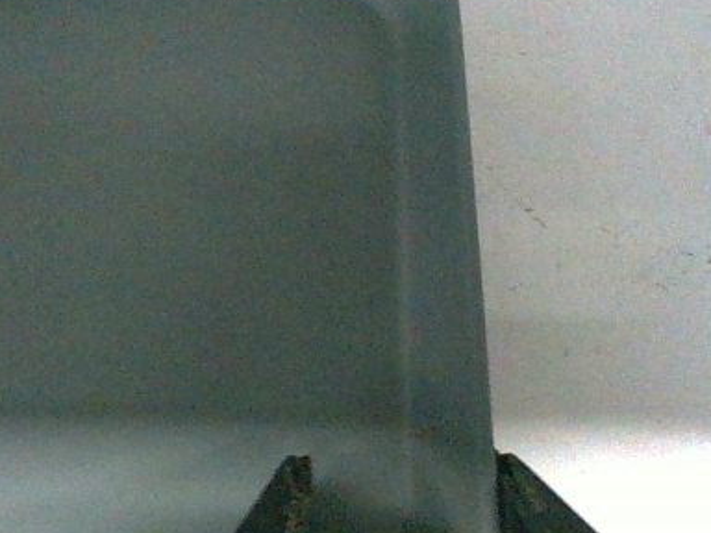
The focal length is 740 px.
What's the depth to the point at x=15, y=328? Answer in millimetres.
113 mm

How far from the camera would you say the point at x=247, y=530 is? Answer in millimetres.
79 mm

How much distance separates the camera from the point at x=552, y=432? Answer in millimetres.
115 mm

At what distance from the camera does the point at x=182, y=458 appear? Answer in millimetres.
103 mm

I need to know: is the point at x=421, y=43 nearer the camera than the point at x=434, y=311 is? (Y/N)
N

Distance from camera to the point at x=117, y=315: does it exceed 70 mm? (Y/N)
Y

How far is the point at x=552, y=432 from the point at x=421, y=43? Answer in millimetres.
77 mm

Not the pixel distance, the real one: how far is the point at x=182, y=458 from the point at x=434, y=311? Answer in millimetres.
43 mm

